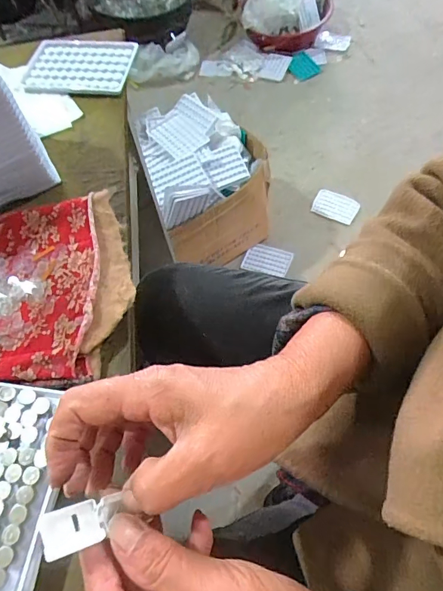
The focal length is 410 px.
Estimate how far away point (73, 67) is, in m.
0.499
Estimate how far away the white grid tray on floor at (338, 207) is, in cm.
126.0
